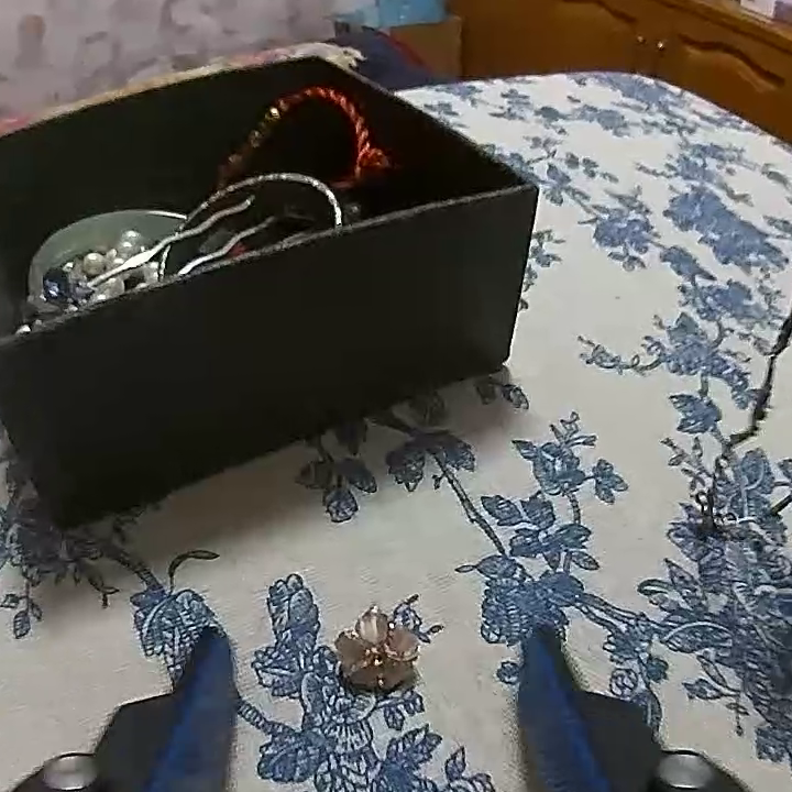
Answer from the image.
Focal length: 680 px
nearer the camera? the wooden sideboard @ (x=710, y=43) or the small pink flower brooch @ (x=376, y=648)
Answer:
the small pink flower brooch
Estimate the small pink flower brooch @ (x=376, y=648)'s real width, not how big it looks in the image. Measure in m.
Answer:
0.015 metres
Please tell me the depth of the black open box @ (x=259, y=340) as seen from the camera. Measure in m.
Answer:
0.137 metres
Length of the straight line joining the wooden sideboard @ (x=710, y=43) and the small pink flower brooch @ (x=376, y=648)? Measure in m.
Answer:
1.459 metres
